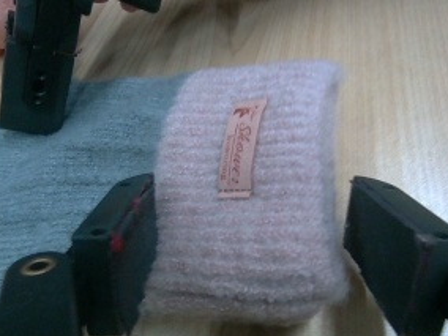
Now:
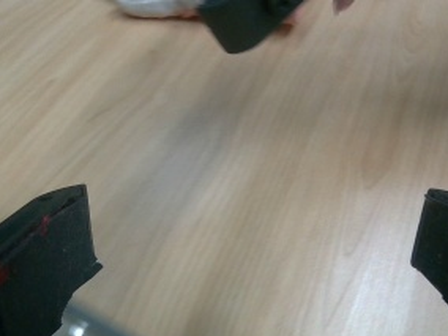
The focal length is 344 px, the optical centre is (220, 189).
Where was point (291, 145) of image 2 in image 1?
hidden
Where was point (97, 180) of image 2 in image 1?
out of view
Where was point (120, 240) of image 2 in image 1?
out of view
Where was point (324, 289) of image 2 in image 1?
out of view
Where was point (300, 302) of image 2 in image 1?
out of view
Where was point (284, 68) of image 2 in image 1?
hidden
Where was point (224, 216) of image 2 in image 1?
out of view
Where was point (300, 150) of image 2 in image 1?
hidden
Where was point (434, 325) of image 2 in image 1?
out of view
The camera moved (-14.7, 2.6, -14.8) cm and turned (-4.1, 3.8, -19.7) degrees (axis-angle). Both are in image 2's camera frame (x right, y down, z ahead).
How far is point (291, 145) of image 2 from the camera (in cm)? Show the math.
Same point in image 1: hidden, so can't triangulate
Estimated depth ≈ 27.7 cm
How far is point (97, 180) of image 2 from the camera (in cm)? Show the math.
Same point in image 1: out of view, so can't triangulate
Estimated depth ≈ 25.7 cm
